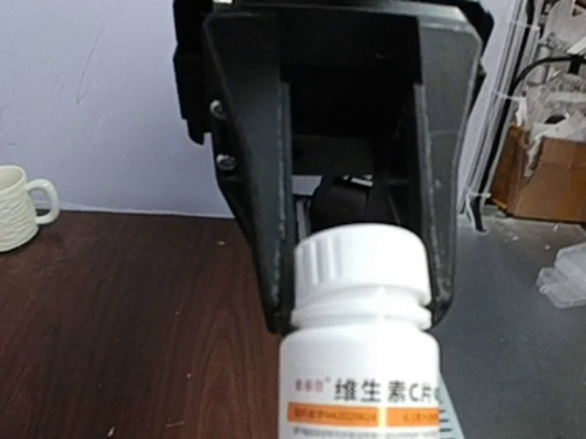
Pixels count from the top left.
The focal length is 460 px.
[INFO] measured depth of pixel column 360, row 229: 85 millimeters
[INFO] pixel column 501, row 105 camera range: 644 millimeters
[INFO] distance between pixel column 501, row 105 and pixel column 222, row 100: 649 millimeters
[INFO] true distance pixel column 360, row 229 to pixel column 77, row 372: 411 millimeters
[INFO] pixel column 351, row 235 z-depth: 84 millimeters
[INFO] estimated depth of pixel column 77, row 372: 399 millimeters
[INFO] nearer of pixel column 578, row 404 and pixel column 222, row 100: pixel column 222, row 100
